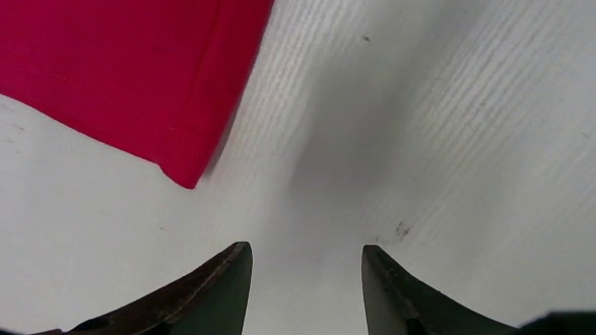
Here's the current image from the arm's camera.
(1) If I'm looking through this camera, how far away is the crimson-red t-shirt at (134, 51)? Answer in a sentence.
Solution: I'd estimate 16.0 cm.
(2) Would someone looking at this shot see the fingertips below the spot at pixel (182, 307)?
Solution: No.
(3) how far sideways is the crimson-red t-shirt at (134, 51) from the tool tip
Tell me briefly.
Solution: Close to 7.1 cm to the left.
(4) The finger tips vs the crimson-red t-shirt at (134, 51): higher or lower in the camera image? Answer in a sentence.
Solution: The finger tips are lower in the camera image.
